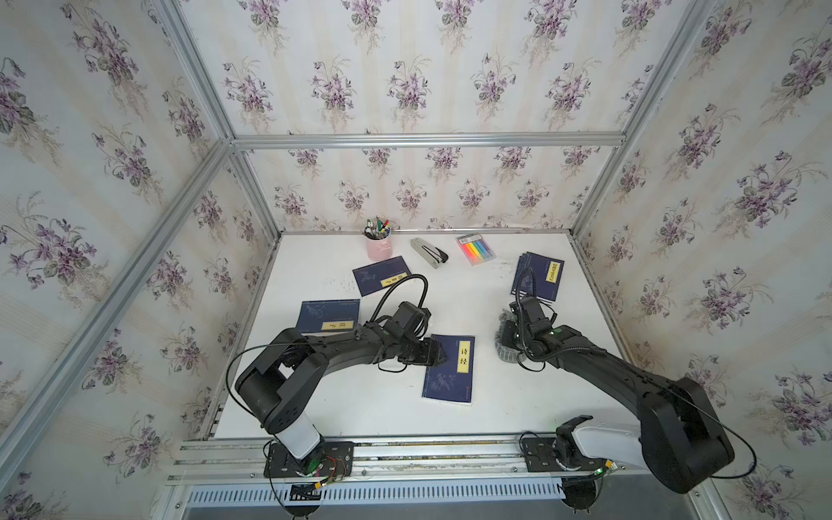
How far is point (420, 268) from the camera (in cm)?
112.5
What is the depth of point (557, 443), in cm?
68.0
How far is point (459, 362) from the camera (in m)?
0.883
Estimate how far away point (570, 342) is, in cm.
60.5
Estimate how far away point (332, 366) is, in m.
0.525
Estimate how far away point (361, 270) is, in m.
1.109
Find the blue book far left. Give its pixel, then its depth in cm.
(319, 316), 98.4 cm
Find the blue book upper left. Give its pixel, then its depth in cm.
(372, 278), 108.6 cm
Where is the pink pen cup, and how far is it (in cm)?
(379, 251), 108.1 cm
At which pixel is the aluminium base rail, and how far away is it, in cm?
(500, 457), 76.4 cm
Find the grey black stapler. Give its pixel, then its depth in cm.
(434, 259), 111.9 cm
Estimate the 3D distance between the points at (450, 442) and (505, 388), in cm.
20.3
